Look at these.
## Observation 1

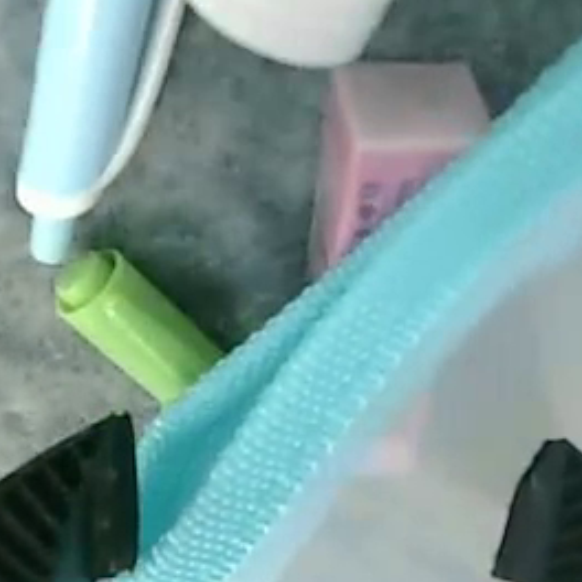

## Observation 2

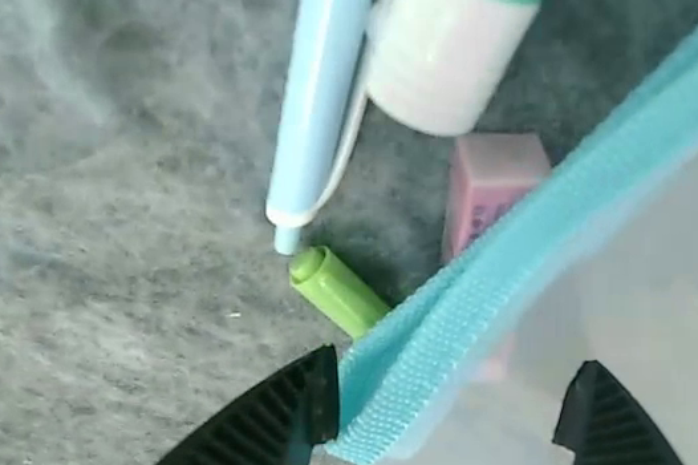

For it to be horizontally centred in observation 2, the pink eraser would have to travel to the left.
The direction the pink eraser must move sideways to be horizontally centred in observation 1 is left.
